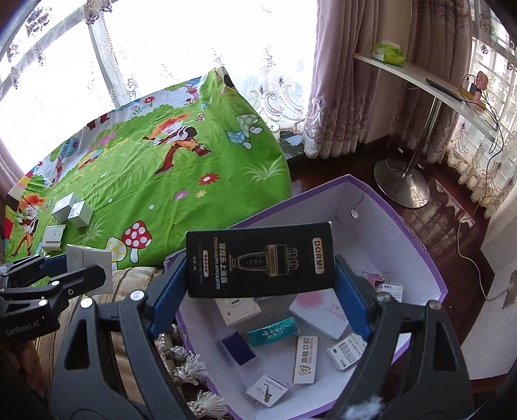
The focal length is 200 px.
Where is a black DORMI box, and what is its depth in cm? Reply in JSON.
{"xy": [260, 260], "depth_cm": 10.1}
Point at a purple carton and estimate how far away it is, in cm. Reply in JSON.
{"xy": [427, 260], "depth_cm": 18.9}
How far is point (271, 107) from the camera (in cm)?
93.4
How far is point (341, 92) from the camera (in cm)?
77.2
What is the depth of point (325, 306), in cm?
24.3
